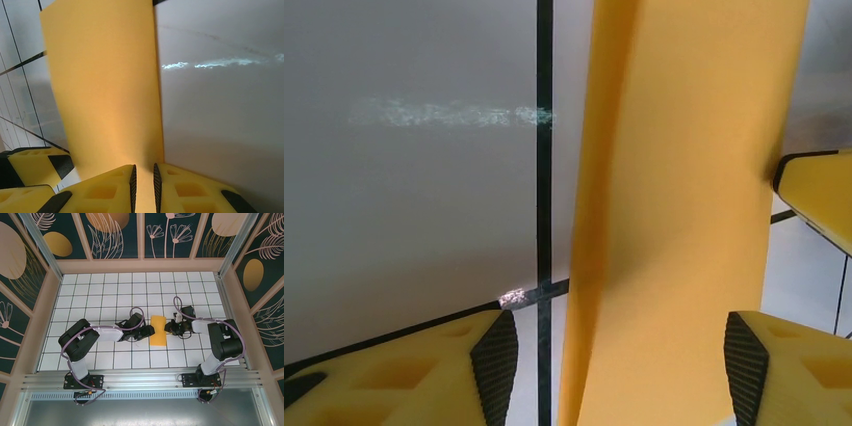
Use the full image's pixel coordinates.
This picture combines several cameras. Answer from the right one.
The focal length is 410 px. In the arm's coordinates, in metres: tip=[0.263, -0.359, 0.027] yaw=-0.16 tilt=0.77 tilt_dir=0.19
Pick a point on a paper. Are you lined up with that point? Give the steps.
Paper: at (690, 166)
Where the gripper would land, going straight down: (576, 301)
Offset right in the picture ~ 0.041 m
Offset up in the picture ~ 0.030 m
Picture right, in the arm's axes = (cos(yaw), sin(yaw)) = (cos(-0.16), sin(-0.16)) = (0.987, -0.159)
Picture up, in the arm's axes = (-sin(yaw), cos(yaw)) = (0.159, 0.987)
Move = offset right * picture right + offset up * picture up = 0.041 * (0.987, -0.159) + 0.030 * (0.159, 0.987) = (0.045, 0.023) m
New position = tip + move = (0.263, -0.359) + (0.045, 0.023) = (0.308, -0.336) m
Distance to move = sqrt(0.045**2 + 0.023**2) = 0.051 m
Lined up (within 0.02 m)? 0.051 >= 0.02, so no
